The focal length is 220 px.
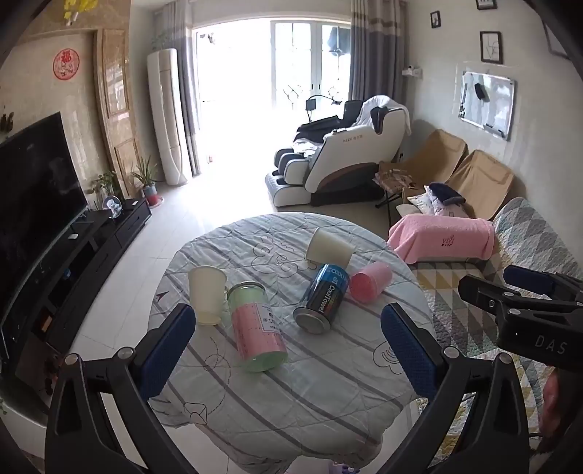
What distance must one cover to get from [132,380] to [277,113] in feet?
9.975

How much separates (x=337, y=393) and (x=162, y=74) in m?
2.848

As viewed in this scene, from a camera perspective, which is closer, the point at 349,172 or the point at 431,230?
the point at 431,230

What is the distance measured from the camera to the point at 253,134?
2908mm

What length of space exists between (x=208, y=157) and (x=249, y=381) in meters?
3.235

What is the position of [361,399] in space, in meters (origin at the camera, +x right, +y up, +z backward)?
(0.109, -0.231, -0.253)

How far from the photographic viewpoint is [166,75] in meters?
1.696

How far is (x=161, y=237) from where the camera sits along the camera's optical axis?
1704 millimetres

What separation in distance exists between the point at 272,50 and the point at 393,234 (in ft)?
8.515

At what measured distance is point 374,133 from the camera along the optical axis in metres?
1.655

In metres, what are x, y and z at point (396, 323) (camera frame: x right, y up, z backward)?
(0.050, -0.038, -0.089)

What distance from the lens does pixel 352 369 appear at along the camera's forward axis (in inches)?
11.57

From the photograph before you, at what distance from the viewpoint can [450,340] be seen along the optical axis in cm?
61.8

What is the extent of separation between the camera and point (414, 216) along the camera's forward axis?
906 millimetres

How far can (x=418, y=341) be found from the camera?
0.232 feet

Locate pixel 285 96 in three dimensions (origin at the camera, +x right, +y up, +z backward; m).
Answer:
(-0.011, 1.818, -2.433)

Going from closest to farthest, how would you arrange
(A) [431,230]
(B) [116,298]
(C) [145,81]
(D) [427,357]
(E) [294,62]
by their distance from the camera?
(D) [427,357], (A) [431,230], (B) [116,298], (C) [145,81], (E) [294,62]

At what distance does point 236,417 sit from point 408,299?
0.376 m

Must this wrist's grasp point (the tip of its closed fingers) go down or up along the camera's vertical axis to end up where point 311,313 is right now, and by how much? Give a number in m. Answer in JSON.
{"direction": "down", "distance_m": 0.074}

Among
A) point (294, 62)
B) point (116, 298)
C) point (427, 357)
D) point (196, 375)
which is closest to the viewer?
point (427, 357)

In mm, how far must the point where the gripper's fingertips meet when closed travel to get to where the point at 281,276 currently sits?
326

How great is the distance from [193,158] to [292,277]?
2.724m

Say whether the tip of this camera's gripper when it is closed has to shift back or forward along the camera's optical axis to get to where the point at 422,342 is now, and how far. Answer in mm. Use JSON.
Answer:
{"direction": "back", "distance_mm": 62}

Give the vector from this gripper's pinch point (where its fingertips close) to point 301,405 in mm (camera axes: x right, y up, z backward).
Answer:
(22, -197, -122)

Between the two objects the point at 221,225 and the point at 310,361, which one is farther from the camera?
the point at 221,225

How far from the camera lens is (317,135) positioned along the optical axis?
208.6 centimetres

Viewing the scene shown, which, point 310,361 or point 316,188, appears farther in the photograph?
point 316,188
